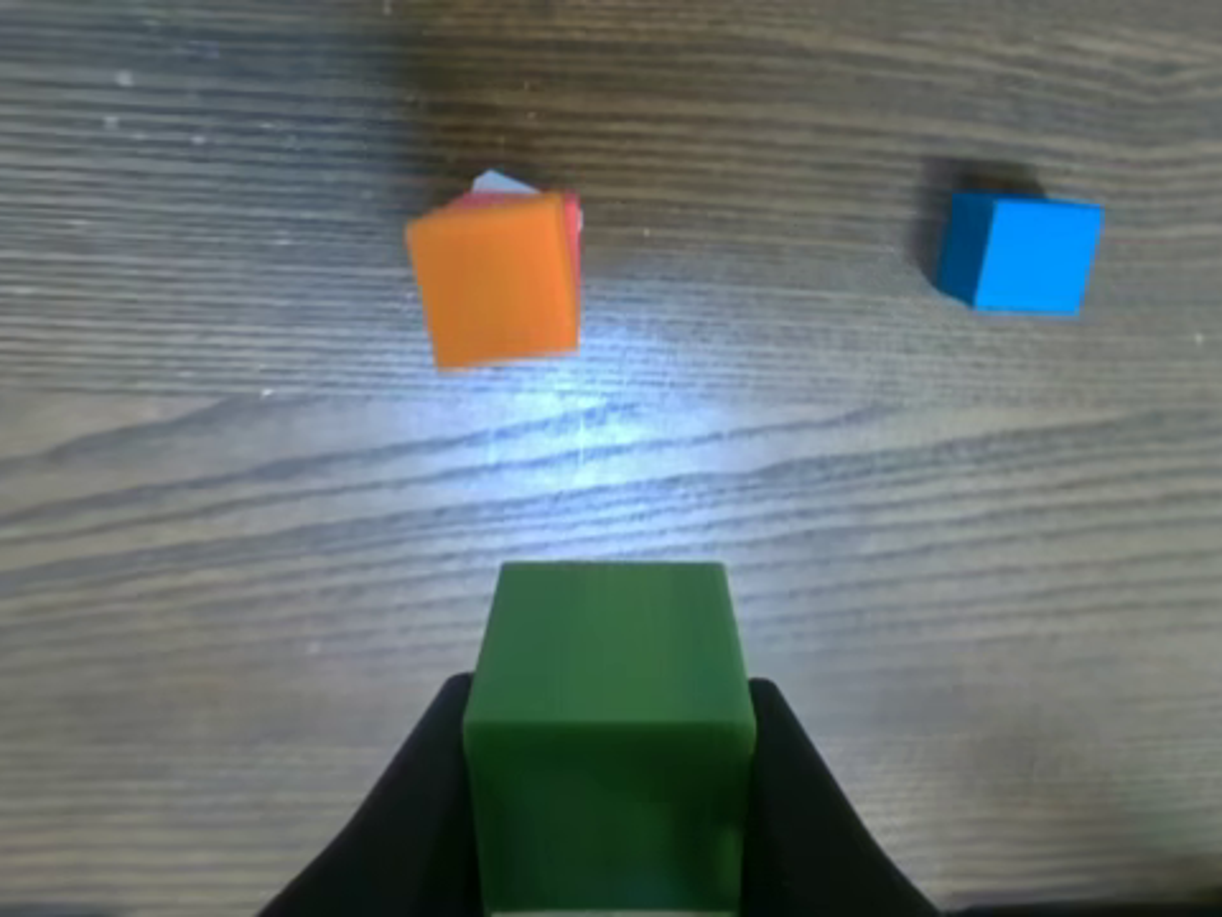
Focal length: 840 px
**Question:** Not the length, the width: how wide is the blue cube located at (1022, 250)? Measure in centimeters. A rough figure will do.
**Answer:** 4 centimeters

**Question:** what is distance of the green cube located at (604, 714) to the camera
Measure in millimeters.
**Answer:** 73 millimeters

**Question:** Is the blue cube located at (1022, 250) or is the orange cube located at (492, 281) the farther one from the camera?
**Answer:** the blue cube

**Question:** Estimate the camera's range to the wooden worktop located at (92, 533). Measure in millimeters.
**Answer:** 243 millimeters

